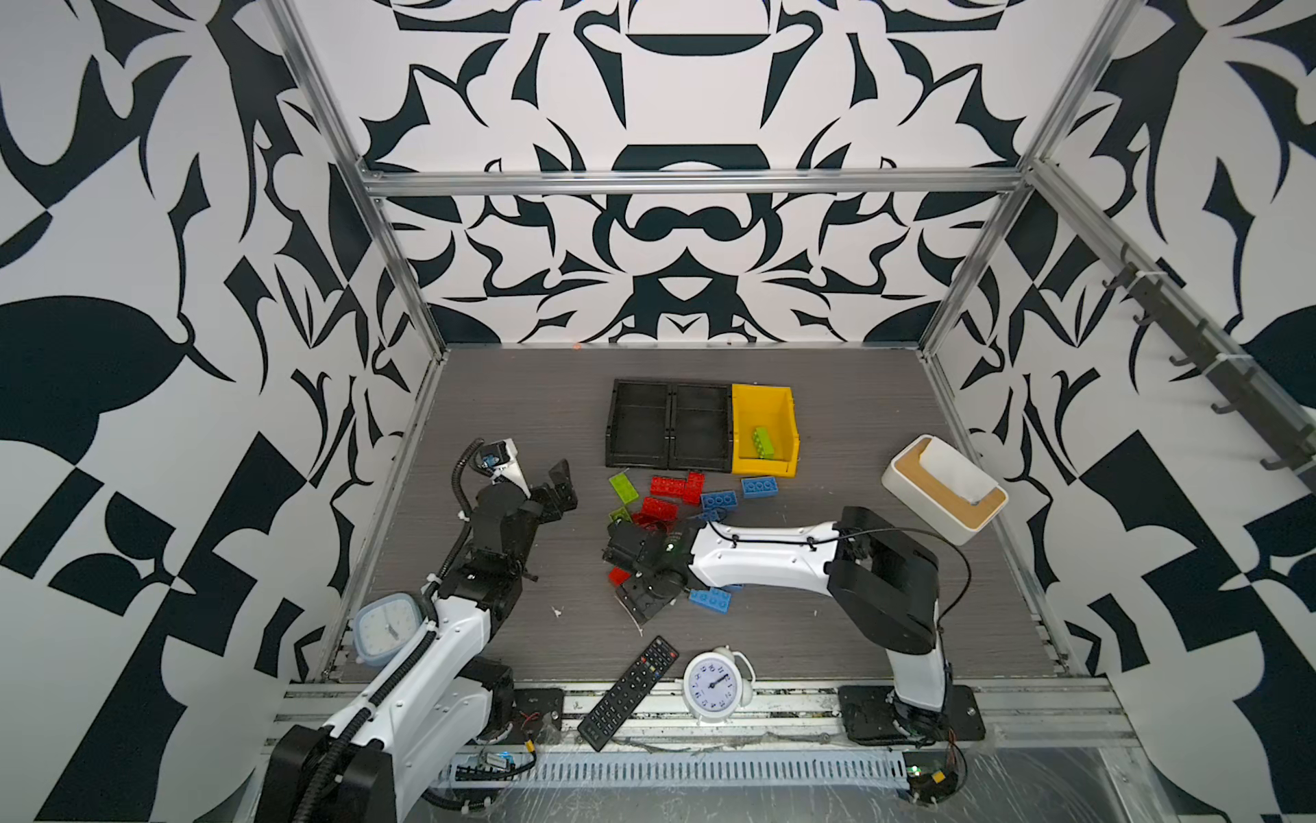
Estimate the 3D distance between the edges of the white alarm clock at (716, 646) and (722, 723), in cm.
9.9
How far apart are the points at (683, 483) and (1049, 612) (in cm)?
67.4
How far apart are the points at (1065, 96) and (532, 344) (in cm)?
112.3
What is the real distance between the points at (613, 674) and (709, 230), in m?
0.831
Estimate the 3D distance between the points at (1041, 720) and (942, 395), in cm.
67.3
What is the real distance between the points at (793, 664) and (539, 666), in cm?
39.4
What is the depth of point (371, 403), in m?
1.014
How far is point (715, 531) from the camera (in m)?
0.616
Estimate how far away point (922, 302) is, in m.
1.193
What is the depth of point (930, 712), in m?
0.637
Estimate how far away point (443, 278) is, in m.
1.134
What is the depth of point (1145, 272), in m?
0.699
